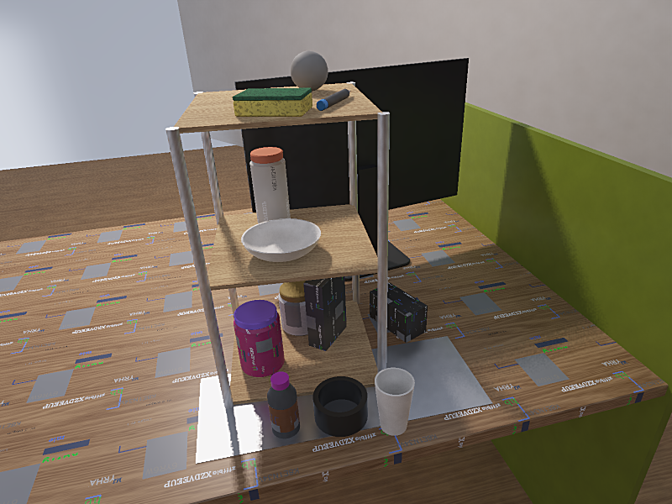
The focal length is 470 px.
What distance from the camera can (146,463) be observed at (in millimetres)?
776

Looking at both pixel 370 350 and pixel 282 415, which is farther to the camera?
pixel 370 350

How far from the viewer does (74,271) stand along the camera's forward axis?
1.36m

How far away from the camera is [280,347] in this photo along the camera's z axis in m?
0.92

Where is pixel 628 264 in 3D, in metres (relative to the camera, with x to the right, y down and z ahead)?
(0.576, 0.024, 0.927)

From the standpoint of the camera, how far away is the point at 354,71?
3.593 feet

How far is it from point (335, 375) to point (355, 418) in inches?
5.60

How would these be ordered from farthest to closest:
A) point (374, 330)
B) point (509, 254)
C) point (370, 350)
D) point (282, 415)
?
1. point (509, 254)
2. point (374, 330)
3. point (370, 350)
4. point (282, 415)

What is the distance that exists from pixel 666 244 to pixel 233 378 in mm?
837

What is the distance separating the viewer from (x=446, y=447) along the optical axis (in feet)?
2.62

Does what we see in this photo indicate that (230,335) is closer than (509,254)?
Yes

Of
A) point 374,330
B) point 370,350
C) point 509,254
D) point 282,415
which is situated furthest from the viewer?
point 509,254

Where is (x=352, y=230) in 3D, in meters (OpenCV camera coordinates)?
(0.032, -0.042, 0.916)

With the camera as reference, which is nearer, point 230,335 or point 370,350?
point 370,350

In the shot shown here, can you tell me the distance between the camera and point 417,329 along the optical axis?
102.4 cm

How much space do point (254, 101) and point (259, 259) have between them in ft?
0.92

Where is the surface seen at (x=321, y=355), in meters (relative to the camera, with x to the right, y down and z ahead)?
(-0.031, 0.215, 0.979)

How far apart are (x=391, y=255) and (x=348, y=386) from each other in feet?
1.81

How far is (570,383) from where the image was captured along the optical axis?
89.3 centimetres

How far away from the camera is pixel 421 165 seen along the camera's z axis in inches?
50.40

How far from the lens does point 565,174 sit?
41.79 inches

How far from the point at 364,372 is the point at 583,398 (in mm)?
401

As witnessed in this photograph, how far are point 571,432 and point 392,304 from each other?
1.967ft
